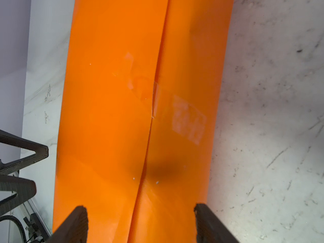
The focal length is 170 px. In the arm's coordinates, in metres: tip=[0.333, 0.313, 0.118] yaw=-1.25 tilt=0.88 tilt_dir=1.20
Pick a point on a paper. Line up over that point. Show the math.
Paper: pixel (140, 207)
Spot straight below the gripper: (164, 197)
Gap right in the image ≈ -0.014 m
Gap up in the image ≈ -0.008 m
Image right, in the arm's axes = (cos(yaw), sin(yaw)) = (cos(-1.25), sin(-1.25)) = (0.315, -0.949)
Image up, in the arm's axes = (-sin(yaw), cos(yaw)) = (0.949, 0.315)
Move = gap right · image right + gap up · image up = -0.014 · (0.315, -0.949) + (-0.008) · (0.949, 0.315) = (-0.012, 0.011) m
New position = tip + move = (0.333, 0.313) + (-0.012, 0.011) = (0.321, 0.324) m
Distance to move = √((-0.012)² + 0.011²) = 0.016 m
Lined up already (within 0.02 m)? 0.016 < 0.02, so yes
